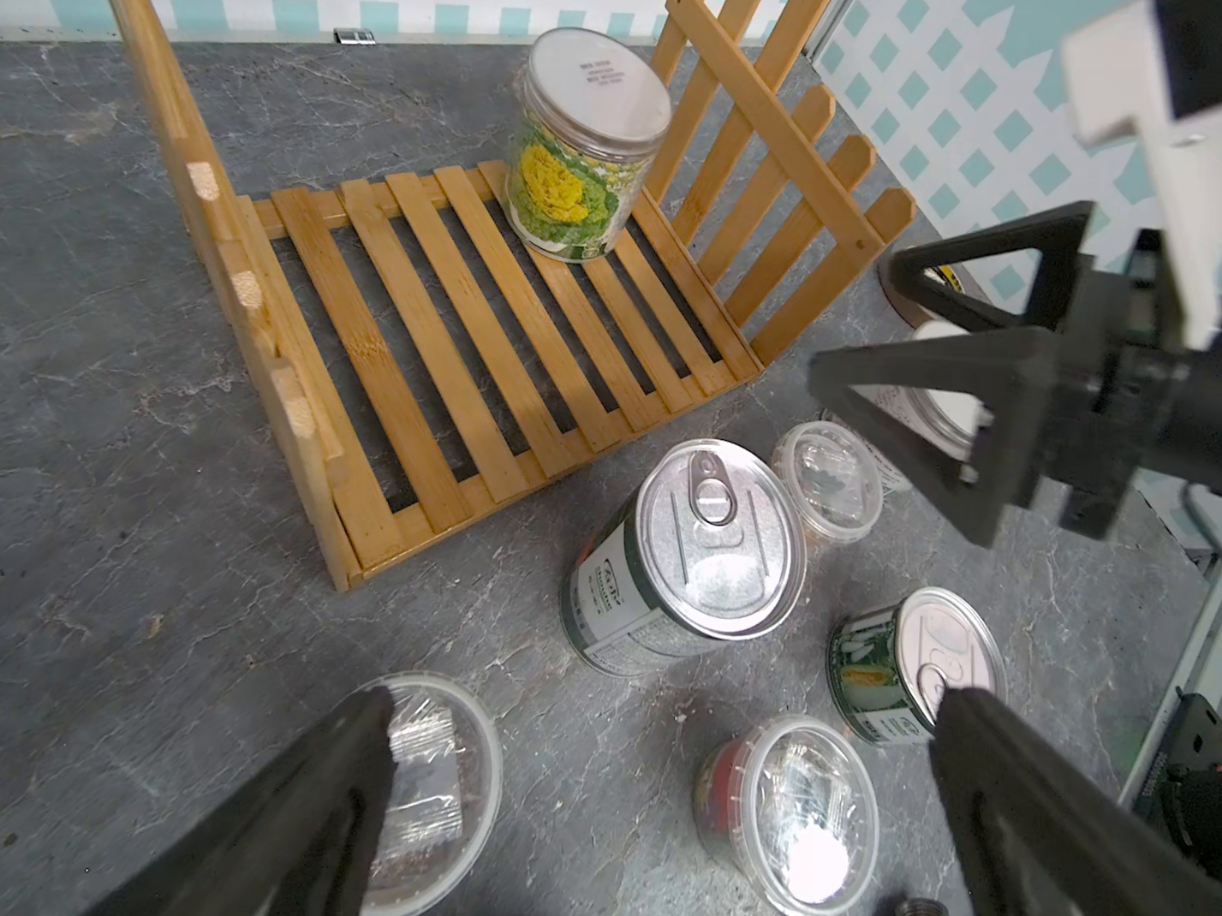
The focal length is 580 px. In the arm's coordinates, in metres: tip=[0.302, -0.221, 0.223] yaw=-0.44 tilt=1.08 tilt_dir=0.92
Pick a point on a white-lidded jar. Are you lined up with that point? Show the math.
White-lidded jar: at (594, 105)
Going straight down, the gripper lands at: (511, 763)
Gap right in the picture ≈ -0.005 m, after correcting for the viewing angle (in raw pixels, the point is right of the landing spot)
Gap up in the picture ≈ 0.285 m
Picture right, in the arm's axes = (cos(yaw), sin(yaw)) = (cos(-0.44), sin(-0.44)) = (0.905, -0.426)
Picture up, in the arm's axes = (-sin(yaw), cos(yaw)) = (0.426, 0.905)
Move = gap right × picture right + gap up × picture up = -0.005 × (0.905, -0.426) + 0.285 × (0.426, 0.905) = (0.117, 0.260) m
New position = tip + move = (0.302, -0.221) + (0.117, 0.260) = (0.419, 0.039) m
Length of the move = √(0.117² + 0.260²) = 0.285 m
Lined up (within 0.02 m)? 0.285 ≥ 0.02, so no
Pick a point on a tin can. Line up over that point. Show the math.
Tin can: at (909, 651)
Going straight down, the gripper lands at: (511, 763)
Gap right in the picture ≈ 0.204 m
Gap up in the picture ≈ 0.052 m
Picture right, in the arm's axes = (cos(yaw), sin(yaw)) = (cos(-0.44), sin(-0.44)) = (0.905, -0.426)
Picture up, in the arm's axes = (-sin(yaw), cos(yaw)) = (0.426, 0.905)
Move = gap right × picture right + gap up × picture up = 0.204 × (0.905, -0.426) + 0.052 × (0.426, 0.905) = (0.207, -0.040) m
New position = tip + move = (0.302, -0.221) + (0.207, -0.040) = (0.509, -0.261) m
Length of the move = √(0.207² + (-0.040)²) = 0.211 m
Lined up before moving (within 0.02 m)? 0.211 ≥ 0.02, so no
